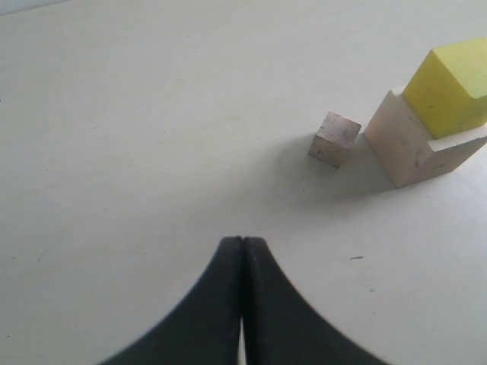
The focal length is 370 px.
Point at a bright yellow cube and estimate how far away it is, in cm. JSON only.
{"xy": [445, 91], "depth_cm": 33.0}
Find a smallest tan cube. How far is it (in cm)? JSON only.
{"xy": [335, 137], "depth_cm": 40.0}
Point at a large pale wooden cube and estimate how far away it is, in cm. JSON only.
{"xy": [413, 157], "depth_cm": 37.9}
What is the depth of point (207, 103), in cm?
46.3
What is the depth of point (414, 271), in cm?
37.6
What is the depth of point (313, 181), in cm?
41.8
